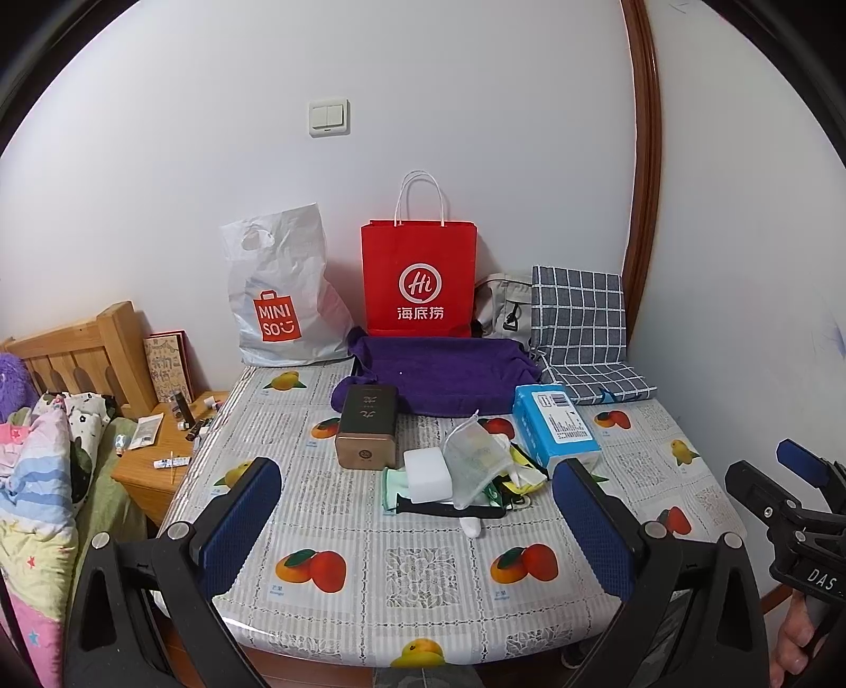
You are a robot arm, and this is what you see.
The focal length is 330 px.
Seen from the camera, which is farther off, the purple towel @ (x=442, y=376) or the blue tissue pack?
The purple towel
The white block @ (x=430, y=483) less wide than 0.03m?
No
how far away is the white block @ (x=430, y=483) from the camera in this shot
0.363m
